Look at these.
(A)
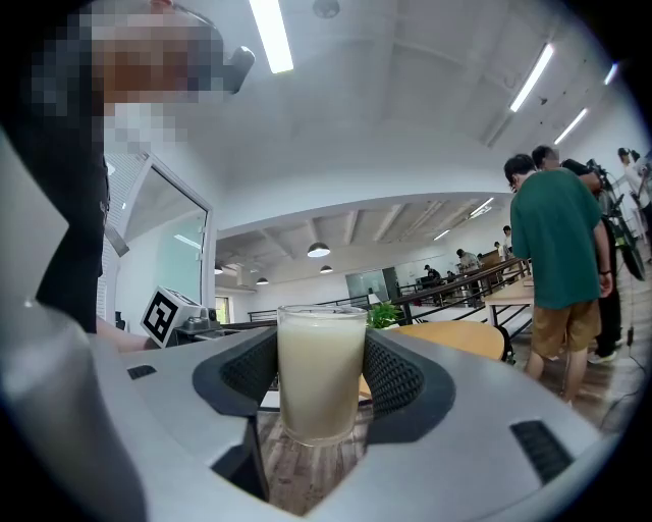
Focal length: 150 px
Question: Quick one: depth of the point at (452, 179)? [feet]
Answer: The camera is 5.7 ft from the point at (452, 179).

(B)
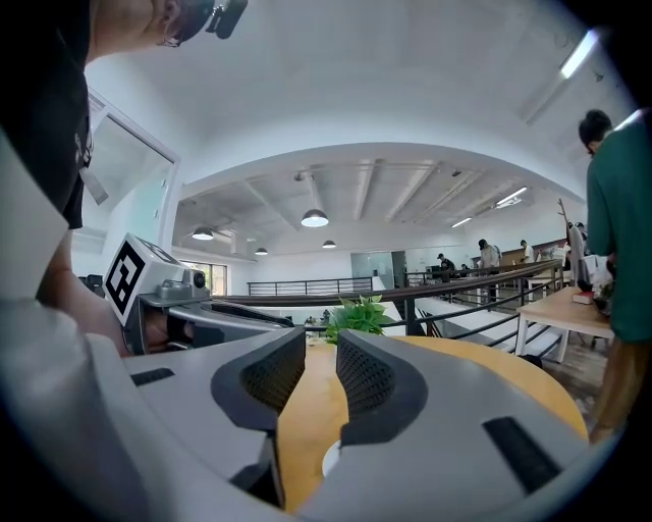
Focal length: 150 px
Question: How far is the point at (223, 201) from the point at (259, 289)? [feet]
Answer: Around 13.0 ft.

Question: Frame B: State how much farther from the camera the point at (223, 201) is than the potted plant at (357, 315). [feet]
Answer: 11.0 ft.

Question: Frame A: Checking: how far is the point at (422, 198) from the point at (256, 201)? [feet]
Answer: I'd say 7.2 ft.

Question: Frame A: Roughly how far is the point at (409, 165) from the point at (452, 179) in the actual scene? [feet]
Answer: 2.4 ft

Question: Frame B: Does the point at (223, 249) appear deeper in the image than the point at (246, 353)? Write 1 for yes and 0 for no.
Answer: 1

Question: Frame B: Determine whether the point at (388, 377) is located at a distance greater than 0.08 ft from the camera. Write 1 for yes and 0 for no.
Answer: 1

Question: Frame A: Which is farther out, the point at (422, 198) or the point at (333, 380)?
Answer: Probably the point at (422, 198).

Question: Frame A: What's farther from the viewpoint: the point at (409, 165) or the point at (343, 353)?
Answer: The point at (409, 165) lies farther out.

